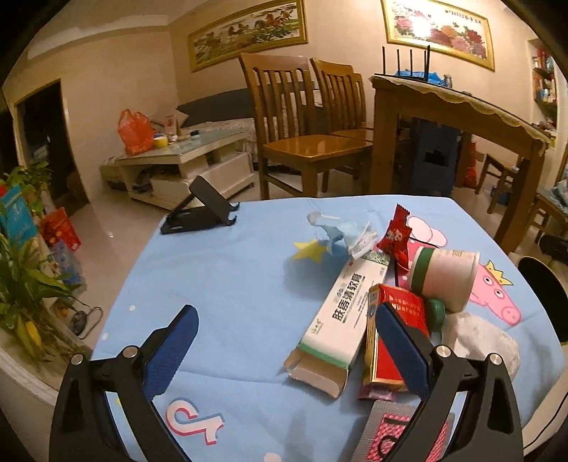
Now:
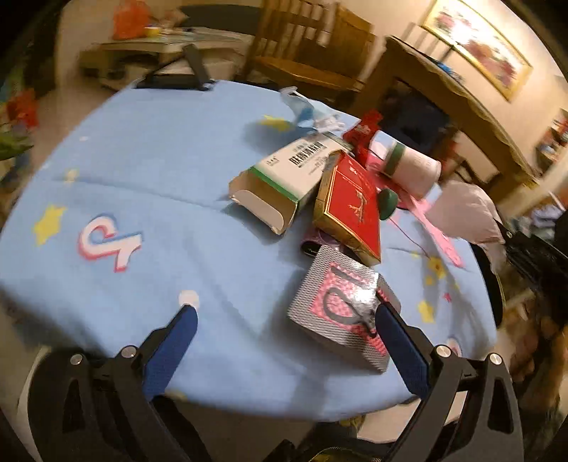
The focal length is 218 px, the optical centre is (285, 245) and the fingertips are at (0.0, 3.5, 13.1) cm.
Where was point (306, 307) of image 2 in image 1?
[364, 456]
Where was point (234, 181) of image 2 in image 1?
[288, 359]
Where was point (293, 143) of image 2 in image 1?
[332, 289]
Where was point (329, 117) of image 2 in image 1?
[362, 237]
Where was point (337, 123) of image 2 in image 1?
[371, 238]
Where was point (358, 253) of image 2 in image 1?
[410, 390]
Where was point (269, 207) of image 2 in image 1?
[324, 379]
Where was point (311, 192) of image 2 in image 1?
[360, 345]
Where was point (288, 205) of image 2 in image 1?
[340, 373]
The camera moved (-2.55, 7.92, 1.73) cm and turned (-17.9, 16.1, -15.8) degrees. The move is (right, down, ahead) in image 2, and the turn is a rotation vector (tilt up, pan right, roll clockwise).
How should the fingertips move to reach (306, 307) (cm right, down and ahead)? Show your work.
Match in image 1: (364, 456)
Lens distortion: too large to triangulate
Depth by eye ~ 11.5 cm
Right of the camera = (x - centre x) * depth / focal length = (306 - 285) * 11.5 / 218 = 1.1 cm
Down from the camera = (y - centre y) * depth / focal length = (307 - 245) * 11.5 / 218 = 3.3 cm
Offset = (right, down, depth) - fingertips = (1.1, 3.3, 11.5) - (0.0, 3.5, 13.1) = (1.1, -0.2, -1.6) cm
Between the fingers? yes
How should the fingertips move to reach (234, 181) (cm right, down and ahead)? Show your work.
Match in image 1: (288, 359)
Lens distortion: too large to triangulate
Depth by eye ~ 15.4 cm
Right of the camera ~ -3.8 cm
Down from the camera ~ -4.8 cm
Offset = (right, down, depth) - fingertips = (-3.8, -4.8, 15.4) - (0.0, 3.5, 13.1) = (-3.8, -8.3, 2.3) cm
Between the fingers? no
